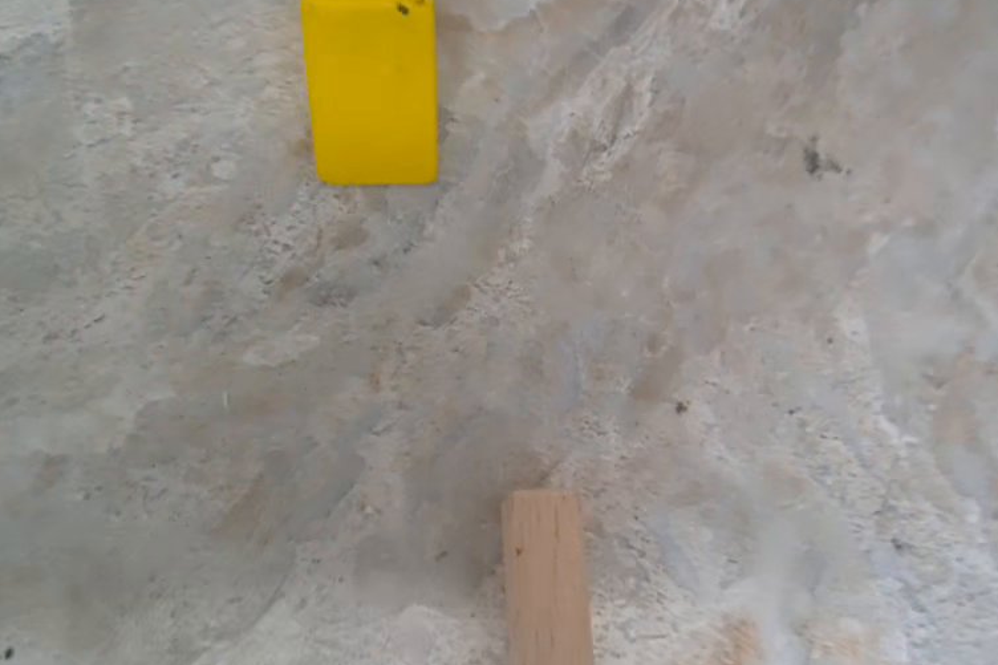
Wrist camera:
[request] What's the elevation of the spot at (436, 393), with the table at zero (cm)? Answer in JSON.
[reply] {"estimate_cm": 0.0}
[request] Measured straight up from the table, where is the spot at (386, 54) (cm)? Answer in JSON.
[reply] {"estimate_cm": 2.2}
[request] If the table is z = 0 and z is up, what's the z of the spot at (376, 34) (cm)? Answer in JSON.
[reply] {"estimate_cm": 2.5}
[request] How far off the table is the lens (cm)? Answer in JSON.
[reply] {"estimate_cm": 20.7}
